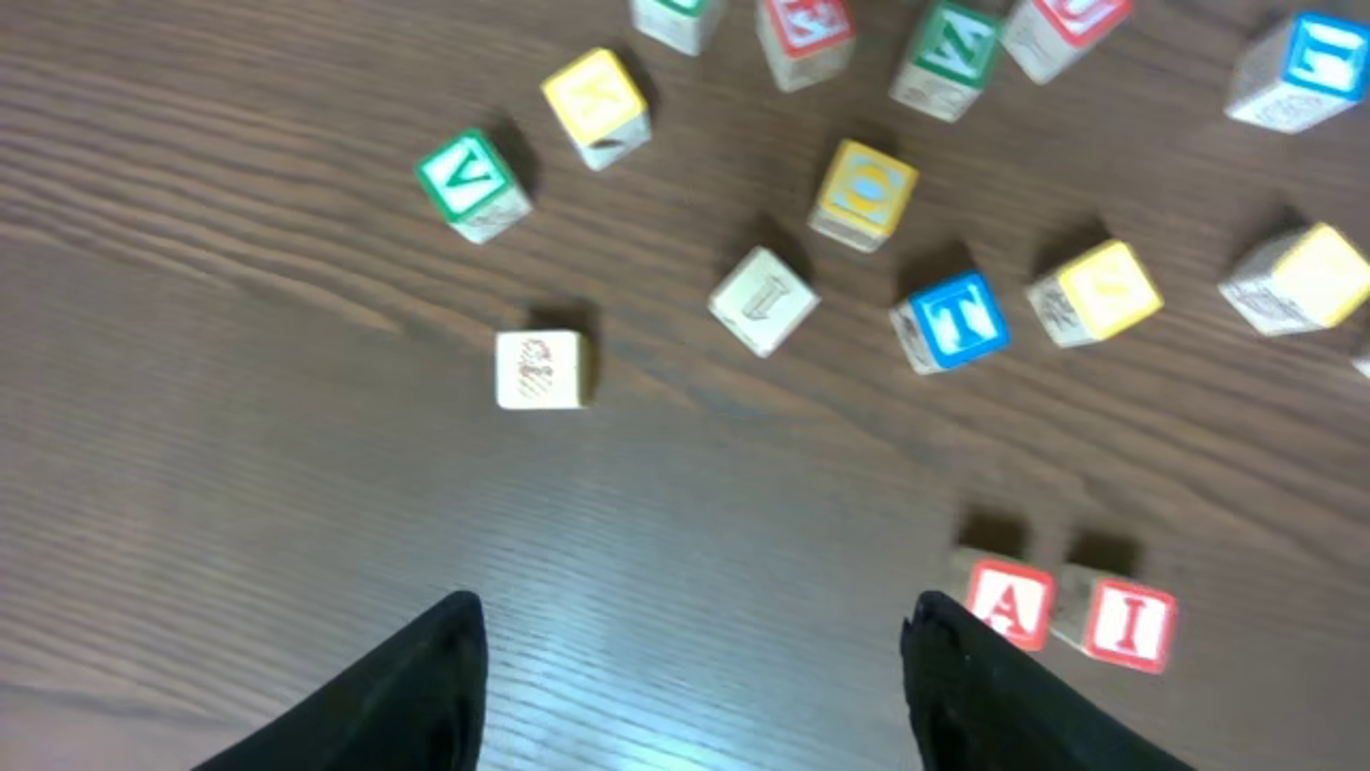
Question: To pick up the green-framed cube @ [467, 180], how wide is it across (centimetres)? Round it.
Answer: 3 cm

Question: How wide is the plain block @ [763, 300] from the gripper's point of view (centimetres)? Round it.
Answer: 3 cm

Question: Give the 3D distance separating the plain block @ [763, 300] and the green-framed cube @ [467, 180]. In centimetres, please. Round it.
Answer: 13 cm

Question: how far away is the plain block @ [763, 300] from the camera in this shot
In centimetres, please. Round it.
Answer: 27 cm

